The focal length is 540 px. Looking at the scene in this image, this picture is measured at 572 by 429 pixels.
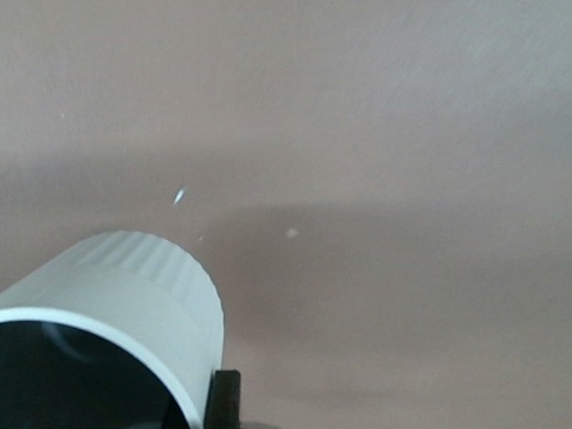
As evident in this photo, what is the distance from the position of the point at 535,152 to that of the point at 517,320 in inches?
3.42

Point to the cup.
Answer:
(95, 340)

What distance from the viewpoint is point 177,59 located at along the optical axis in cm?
26.5

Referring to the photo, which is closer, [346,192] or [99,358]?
[99,358]

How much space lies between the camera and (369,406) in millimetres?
299

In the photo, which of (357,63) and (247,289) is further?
(247,289)

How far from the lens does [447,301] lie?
0.943ft

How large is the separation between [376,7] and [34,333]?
0.211m

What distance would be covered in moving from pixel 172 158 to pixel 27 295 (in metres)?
0.147

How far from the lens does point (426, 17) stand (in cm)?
26.1

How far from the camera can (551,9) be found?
260mm

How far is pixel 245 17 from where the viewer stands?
0.858 ft

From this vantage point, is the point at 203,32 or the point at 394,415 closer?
the point at 203,32

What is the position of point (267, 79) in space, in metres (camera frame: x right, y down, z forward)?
(-0.010, -0.067, 0.267)

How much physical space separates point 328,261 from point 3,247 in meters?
0.177

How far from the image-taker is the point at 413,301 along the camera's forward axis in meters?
0.288

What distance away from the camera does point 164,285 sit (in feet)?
0.605

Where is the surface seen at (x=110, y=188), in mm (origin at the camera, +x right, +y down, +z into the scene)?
(-93, -14, 278)
